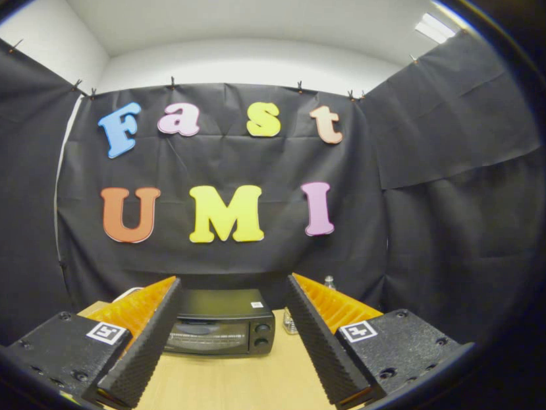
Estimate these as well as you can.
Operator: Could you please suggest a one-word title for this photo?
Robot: Letters
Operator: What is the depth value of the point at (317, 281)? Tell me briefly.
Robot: It's about 1.159 m away.
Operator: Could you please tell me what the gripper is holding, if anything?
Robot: Nothing, it's empty.
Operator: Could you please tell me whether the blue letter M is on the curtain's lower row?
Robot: Yes, but the M is yellow.
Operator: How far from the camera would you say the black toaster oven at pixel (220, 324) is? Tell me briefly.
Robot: Approximately 0.486 m.
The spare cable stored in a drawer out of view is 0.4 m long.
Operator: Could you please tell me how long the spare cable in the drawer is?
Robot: 0.4 m
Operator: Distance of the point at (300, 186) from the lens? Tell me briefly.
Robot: The camera is 1.276 m from the point at (300, 186).
